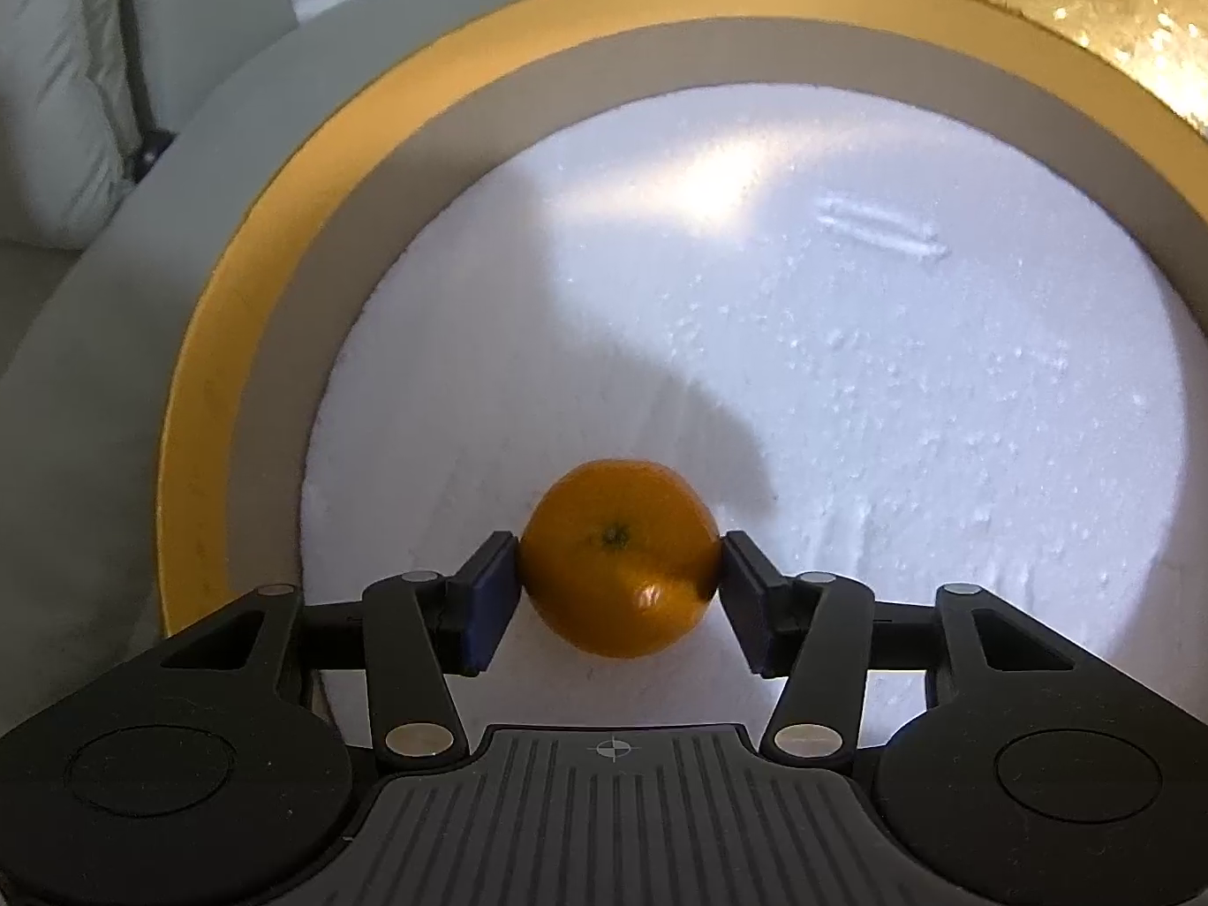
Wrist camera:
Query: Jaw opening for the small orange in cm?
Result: 4.1
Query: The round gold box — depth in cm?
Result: 13.8
